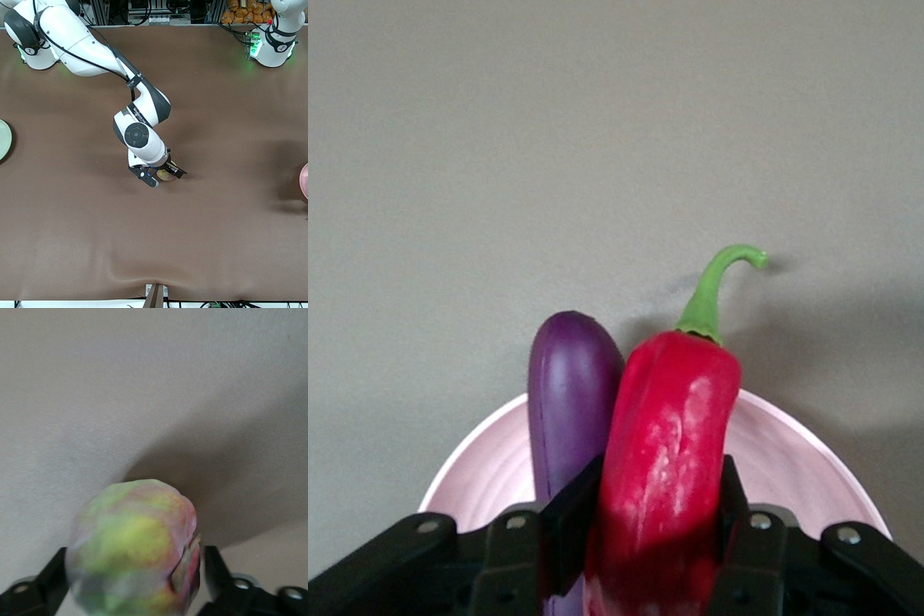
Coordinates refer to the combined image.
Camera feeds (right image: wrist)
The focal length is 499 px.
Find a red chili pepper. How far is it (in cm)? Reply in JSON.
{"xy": [663, 462], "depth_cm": 11.8}
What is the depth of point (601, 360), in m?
0.157
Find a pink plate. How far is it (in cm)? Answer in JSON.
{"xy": [791, 449], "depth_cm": 18.6}
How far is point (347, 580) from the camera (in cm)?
9.3
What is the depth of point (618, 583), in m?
0.116
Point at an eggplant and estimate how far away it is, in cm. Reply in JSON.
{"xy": [570, 398], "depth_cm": 15.2}
